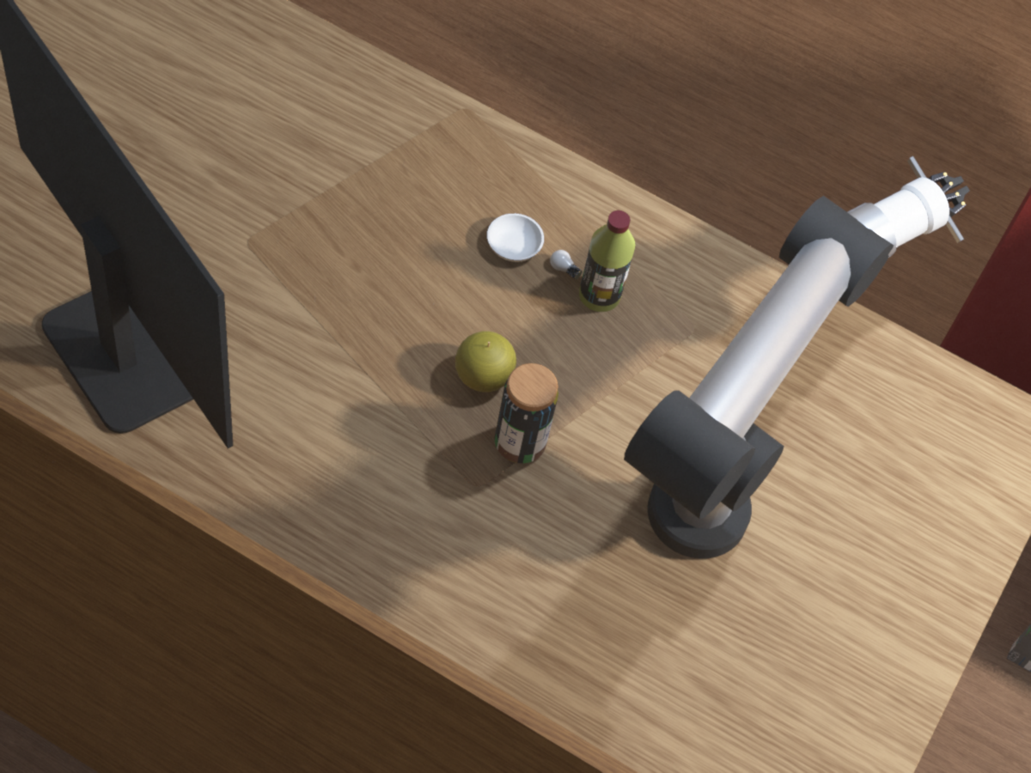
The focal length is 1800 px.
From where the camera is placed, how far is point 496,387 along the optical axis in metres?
2.422

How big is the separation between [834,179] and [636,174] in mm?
438

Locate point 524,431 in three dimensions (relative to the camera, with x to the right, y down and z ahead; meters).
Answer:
(0.012, 0.058, 2.326)

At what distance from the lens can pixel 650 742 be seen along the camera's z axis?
7.288ft

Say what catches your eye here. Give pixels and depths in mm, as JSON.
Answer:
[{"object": "bulb", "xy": [564, 264], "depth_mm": 2554}, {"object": "bowl", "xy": [515, 237], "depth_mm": 2593}]

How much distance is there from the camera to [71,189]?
89.14 inches

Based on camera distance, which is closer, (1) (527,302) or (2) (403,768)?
(2) (403,768)

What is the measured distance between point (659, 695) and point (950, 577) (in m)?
0.439

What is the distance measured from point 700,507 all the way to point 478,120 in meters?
0.903

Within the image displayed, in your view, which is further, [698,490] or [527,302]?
[527,302]

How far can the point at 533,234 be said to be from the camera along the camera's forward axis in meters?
2.592

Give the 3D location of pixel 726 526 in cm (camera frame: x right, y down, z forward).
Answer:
(27.6, 18.3, 235.0)

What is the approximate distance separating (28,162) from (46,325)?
0.288 metres

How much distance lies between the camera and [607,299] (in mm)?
2519

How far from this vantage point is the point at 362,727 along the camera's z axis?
7.074 feet

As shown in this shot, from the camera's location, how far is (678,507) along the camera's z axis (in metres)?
2.339

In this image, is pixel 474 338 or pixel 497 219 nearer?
pixel 474 338

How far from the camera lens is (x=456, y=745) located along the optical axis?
203.1 cm
